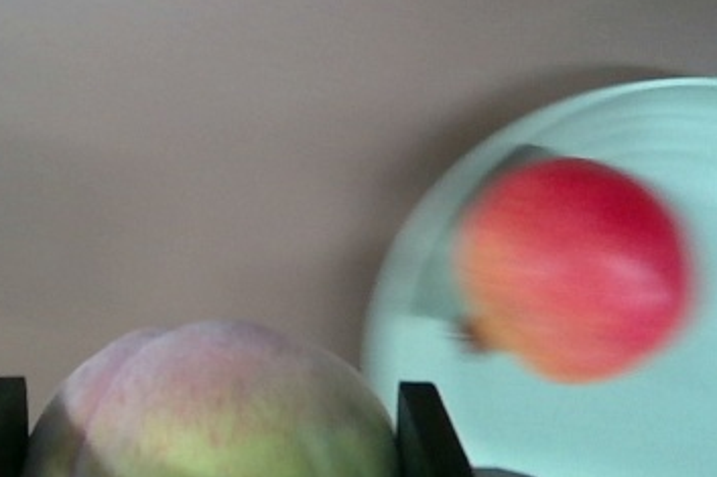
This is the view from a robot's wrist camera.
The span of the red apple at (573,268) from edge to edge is 3.1 inches.
